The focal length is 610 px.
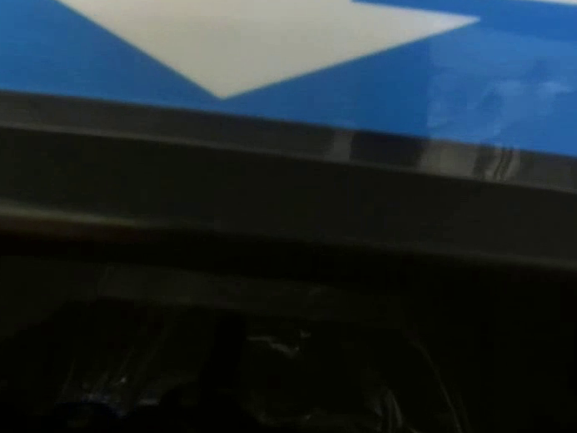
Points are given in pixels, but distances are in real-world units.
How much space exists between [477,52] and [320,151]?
0.041 metres

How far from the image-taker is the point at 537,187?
0.115m

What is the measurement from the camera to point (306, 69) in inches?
4.81

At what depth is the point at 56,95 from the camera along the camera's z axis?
0.116 metres

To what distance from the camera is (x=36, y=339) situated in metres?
0.417

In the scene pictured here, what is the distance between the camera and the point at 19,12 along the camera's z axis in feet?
0.404

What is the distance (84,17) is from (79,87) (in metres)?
0.017

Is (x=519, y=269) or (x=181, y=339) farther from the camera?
(x=181, y=339)

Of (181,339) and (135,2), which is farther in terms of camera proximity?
(181,339)

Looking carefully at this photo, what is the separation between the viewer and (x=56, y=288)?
0.418m

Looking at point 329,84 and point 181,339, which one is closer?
point 329,84

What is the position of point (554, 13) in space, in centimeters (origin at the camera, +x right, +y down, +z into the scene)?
(5.7, -4.4, 13.4)

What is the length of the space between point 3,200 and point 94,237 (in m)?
0.016

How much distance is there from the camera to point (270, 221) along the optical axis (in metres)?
0.109

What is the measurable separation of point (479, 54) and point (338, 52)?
1.15 inches

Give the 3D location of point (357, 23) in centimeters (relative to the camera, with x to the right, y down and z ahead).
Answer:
(1.4, -4.0, 12.8)

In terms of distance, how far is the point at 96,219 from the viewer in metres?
0.108

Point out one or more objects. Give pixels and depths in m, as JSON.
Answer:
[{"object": "blue-and-white sign", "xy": [260, 40], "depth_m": 0.124}]
